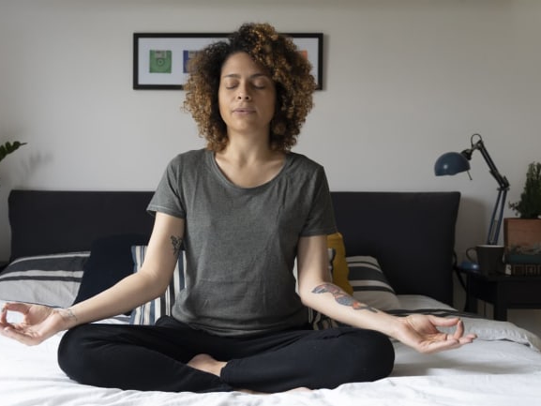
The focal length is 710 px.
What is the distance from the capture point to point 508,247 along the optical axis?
3.11m

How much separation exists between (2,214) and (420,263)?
1944mm

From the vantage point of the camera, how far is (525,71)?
336 cm

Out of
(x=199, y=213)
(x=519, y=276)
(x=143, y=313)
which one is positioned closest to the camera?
(x=199, y=213)

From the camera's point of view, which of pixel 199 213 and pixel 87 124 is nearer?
pixel 199 213

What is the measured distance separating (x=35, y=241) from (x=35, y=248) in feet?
0.11

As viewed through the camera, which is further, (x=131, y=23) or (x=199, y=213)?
(x=131, y=23)

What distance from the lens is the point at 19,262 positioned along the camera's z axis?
2934 mm

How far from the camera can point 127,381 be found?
1.51 meters

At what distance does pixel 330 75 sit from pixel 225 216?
162cm

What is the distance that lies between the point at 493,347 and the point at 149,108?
193cm

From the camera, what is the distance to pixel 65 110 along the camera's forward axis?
328 cm

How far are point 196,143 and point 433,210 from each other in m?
1.12

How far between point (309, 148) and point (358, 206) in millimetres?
367

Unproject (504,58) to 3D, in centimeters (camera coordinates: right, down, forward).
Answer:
(109, -67, 335)

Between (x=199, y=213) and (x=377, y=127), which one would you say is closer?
(x=199, y=213)

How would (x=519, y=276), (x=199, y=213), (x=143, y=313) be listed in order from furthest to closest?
(x=519, y=276), (x=143, y=313), (x=199, y=213)

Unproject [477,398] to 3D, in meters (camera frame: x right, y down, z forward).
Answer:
(0.41, 0.39, 1.41)

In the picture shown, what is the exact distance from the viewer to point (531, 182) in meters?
3.13

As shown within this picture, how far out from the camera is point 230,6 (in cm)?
331

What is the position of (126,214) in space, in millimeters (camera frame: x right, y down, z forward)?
(-647, 50, 3135)

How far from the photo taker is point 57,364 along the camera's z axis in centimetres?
176

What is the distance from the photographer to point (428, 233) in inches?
124
